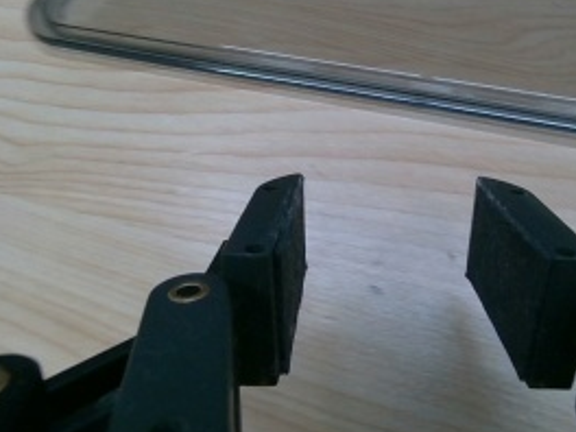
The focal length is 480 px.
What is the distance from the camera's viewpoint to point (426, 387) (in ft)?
0.352

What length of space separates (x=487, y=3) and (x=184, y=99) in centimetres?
11.7

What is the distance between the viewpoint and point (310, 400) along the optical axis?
0.112 metres

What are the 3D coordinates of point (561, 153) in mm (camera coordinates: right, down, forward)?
(81, -18, 130)

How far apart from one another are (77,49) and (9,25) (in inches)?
1.67

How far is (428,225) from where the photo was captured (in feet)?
0.418

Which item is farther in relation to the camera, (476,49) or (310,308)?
(476,49)

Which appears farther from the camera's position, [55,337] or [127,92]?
[127,92]

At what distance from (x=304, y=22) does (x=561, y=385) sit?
0.151 meters

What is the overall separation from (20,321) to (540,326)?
130 millimetres

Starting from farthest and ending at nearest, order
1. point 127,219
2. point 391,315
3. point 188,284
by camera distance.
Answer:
point 127,219 > point 391,315 > point 188,284

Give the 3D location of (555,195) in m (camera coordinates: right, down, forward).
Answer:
(0.075, -0.006, 0.124)

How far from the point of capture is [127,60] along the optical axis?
18.8 cm

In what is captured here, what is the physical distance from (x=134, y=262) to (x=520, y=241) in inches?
4.11

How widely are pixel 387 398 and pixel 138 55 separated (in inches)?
5.95

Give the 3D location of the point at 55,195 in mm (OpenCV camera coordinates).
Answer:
(-72, -7, 159)

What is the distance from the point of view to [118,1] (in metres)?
0.208

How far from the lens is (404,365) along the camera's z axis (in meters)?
0.111

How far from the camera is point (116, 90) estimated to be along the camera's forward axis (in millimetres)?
180

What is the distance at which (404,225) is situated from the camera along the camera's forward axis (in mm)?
129

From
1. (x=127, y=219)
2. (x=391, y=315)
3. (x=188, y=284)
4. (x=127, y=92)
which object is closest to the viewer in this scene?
(x=188, y=284)

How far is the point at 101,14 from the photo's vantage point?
0.204 metres
